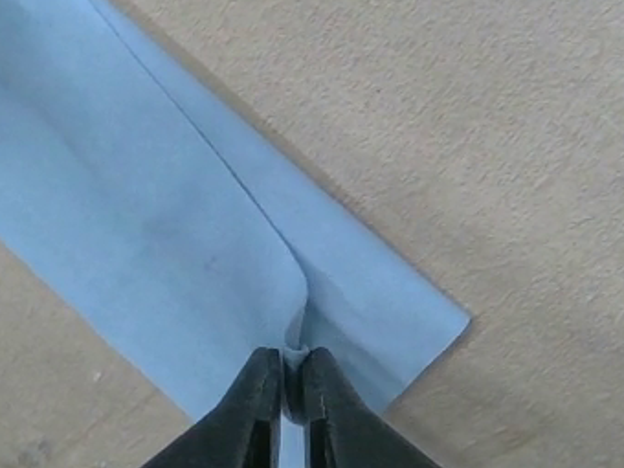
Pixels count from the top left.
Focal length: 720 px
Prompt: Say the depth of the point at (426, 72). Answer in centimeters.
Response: About 14.5 centimeters.

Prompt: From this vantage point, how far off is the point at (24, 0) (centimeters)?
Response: About 16.5 centimeters.

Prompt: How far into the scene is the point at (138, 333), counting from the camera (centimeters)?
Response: About 17.5 centimeters.

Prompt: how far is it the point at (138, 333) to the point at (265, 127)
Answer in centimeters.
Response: About 6.0 centimeters.

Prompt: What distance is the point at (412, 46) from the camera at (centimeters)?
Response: About 14.5 centimeters.

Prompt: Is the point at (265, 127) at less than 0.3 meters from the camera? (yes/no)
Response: Yes.

